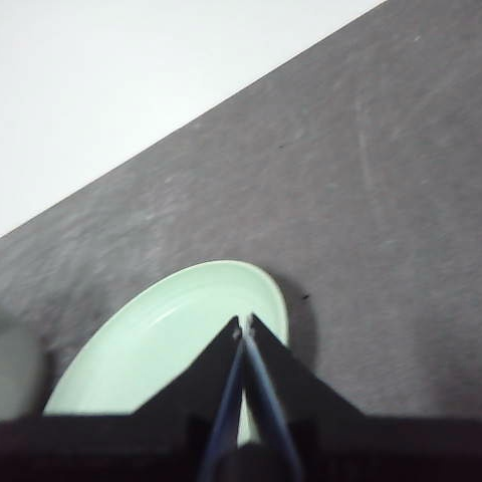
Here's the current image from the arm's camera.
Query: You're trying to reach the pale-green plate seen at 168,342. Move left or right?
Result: left
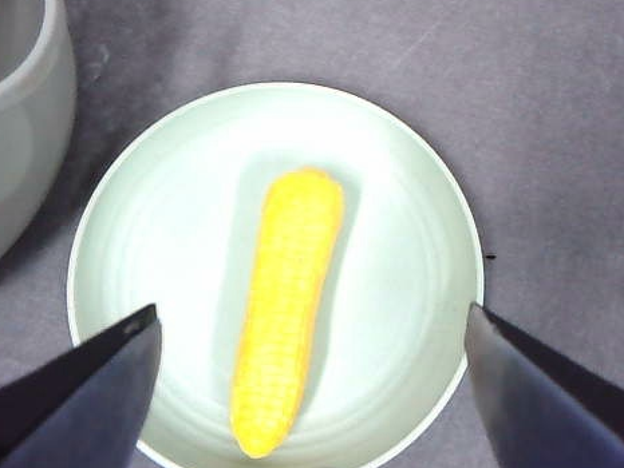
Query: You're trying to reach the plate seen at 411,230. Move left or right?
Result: right
